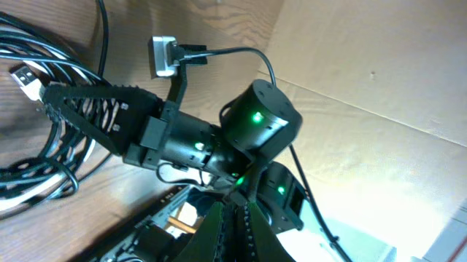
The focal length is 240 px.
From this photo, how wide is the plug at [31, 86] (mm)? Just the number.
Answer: 14
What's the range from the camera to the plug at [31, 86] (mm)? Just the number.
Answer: 188
